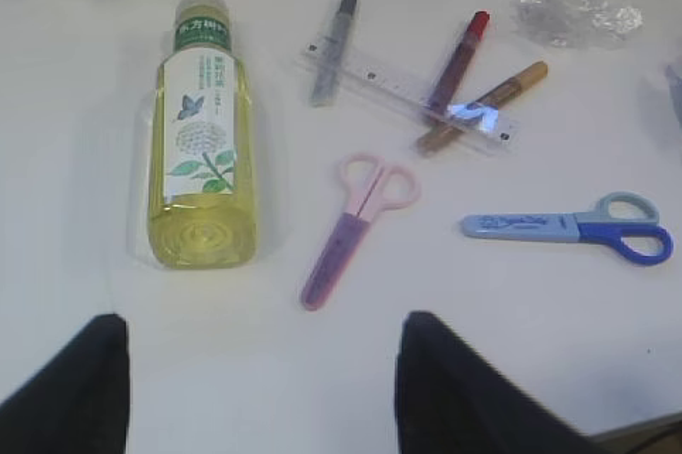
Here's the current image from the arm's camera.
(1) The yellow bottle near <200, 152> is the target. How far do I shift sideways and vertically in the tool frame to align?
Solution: The gripper should go 3cm to the left and 5cm down.
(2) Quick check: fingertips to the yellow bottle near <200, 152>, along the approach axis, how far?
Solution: That'd be 27cm.
